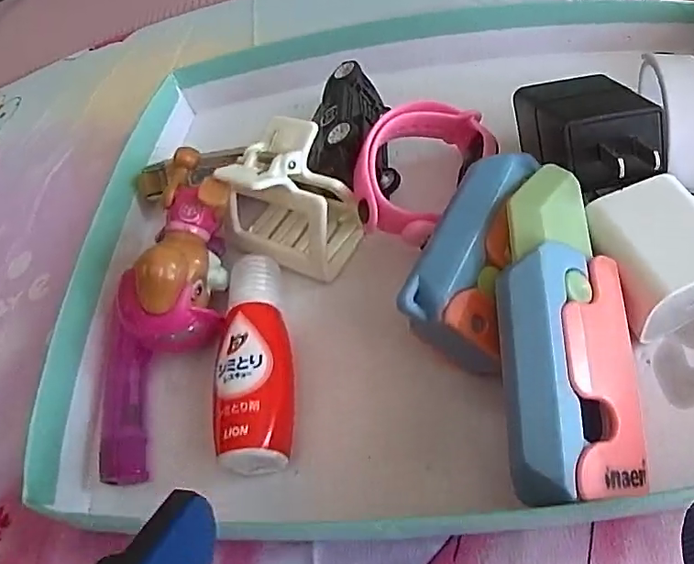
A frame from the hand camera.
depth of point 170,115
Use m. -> About 0.286 m.
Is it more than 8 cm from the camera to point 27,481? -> yes
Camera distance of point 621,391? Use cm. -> 13.0 cm.
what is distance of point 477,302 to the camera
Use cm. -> Around 15.2 cm.
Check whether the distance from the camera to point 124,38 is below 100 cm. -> yes
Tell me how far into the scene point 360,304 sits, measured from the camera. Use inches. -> It's 7.8 in away.
